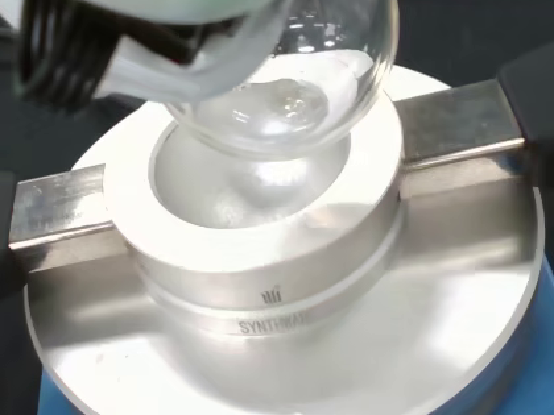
- Give the pixel coordinates of the round-bottom flask.
- (296, 58)
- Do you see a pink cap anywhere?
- no
